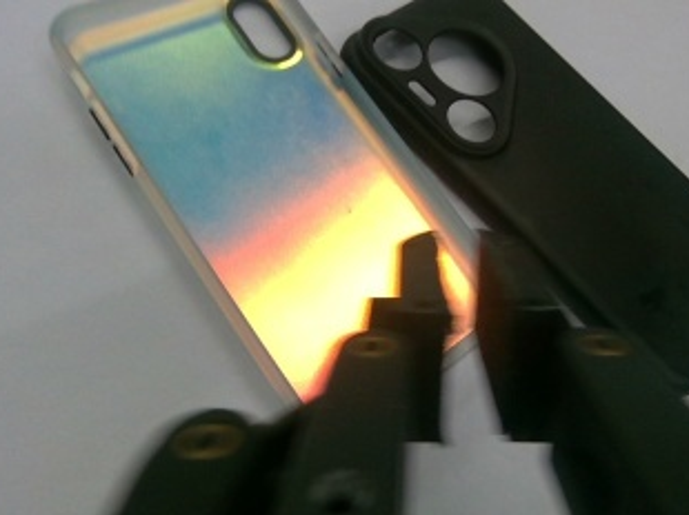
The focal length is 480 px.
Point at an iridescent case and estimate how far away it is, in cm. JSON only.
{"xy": [290, 192], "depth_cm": 13.6}
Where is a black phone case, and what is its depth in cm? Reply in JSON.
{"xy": [567, 183], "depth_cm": 16.6}
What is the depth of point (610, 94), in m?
0.203
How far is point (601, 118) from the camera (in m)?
0.182
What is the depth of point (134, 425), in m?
0.116
